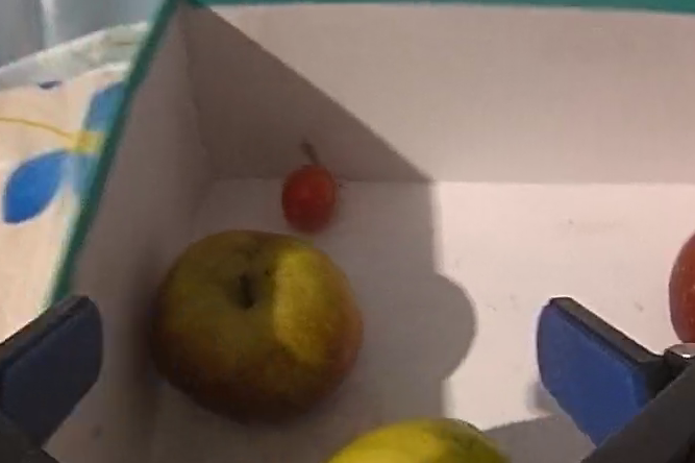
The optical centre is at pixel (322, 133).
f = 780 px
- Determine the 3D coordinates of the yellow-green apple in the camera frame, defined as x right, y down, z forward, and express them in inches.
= -0.7, 2.4, 9.1
